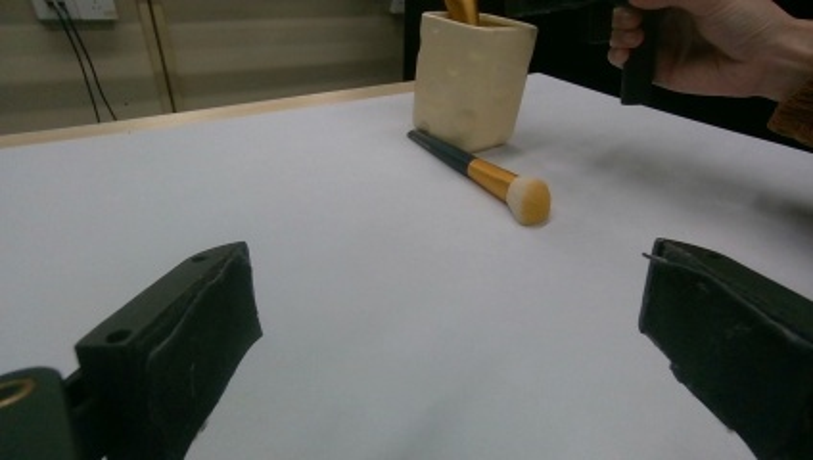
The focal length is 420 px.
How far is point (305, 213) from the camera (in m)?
0.28
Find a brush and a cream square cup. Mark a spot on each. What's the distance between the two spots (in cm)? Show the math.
Brush: pixel (520, 190), depth ≈ 29.5 cm
Cream square cup: pixel (472, 56), depth ≈ 33.2 cm
Gap in the image plane ≈ 11.4 cm
Depth gap = 33.2 − 29.5 = 3.7 cm
Straight-line distance = √(gap in the image plane² + depth gap²) = √(11.4² + 3.7²) = 12.0 cm
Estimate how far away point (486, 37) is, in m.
0.32
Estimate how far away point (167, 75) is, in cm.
130.2
